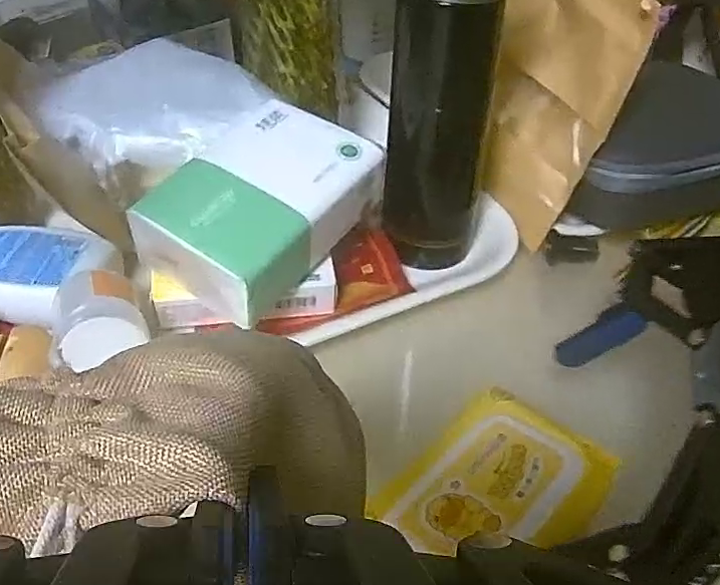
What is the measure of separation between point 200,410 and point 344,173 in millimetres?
310

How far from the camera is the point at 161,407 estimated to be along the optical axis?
0.443ft

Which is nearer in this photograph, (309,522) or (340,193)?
(309,522)

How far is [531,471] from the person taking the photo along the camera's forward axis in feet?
1.123

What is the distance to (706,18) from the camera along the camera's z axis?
62.6cm

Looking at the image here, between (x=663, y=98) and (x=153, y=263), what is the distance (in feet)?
1.324

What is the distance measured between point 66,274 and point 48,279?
0.041 feet

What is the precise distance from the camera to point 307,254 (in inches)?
16.63

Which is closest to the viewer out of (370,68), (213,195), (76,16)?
(213,195)

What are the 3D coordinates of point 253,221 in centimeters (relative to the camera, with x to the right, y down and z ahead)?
(-5.7, -3.9, 40.0)

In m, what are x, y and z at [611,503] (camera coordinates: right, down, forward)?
(0.140, 0.112, 0.380)

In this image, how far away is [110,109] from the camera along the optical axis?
1.578ft

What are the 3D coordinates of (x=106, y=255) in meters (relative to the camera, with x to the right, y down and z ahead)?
(-0.152, -0.023, 0.432)

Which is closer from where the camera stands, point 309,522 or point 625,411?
point 309,522

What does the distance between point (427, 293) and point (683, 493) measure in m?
0.233

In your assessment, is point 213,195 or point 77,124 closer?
point 213,195

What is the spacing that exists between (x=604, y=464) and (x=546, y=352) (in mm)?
113

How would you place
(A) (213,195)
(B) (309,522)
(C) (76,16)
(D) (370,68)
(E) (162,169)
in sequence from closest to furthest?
1. (B) (309,522)
2. (A) (213,195)
3. (E) (162,169)
4. (D) (370,68)
5. (C) (76,16)

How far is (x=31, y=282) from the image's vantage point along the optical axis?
1.367 ft

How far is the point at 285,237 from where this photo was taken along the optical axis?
0.397m

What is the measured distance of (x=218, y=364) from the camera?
14.4cm

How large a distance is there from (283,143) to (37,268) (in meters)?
0.169

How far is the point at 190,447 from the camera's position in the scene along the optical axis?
127mm
